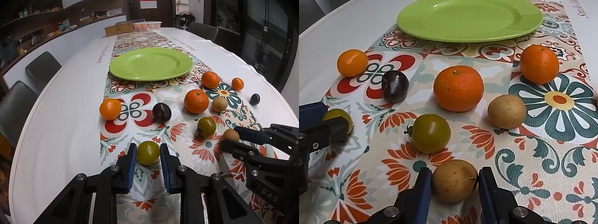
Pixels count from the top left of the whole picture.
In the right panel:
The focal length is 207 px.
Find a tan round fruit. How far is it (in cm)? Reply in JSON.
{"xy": [455, 180], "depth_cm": 11.1}
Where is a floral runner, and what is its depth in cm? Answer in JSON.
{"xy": [552, 100], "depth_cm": 17.4}
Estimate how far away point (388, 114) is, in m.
0.179
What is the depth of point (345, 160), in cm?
14.9
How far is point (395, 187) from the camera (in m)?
0.133
